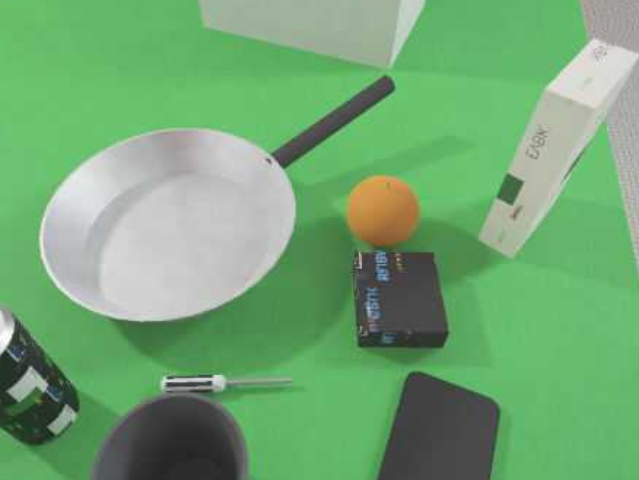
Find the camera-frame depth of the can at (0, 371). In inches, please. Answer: 12 inches
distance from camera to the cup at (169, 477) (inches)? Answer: 15 inches
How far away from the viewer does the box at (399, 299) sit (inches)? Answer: 18 inches
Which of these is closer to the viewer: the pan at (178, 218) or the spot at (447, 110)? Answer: the pan at (178, 218)
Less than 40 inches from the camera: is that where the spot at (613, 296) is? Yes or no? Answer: yes
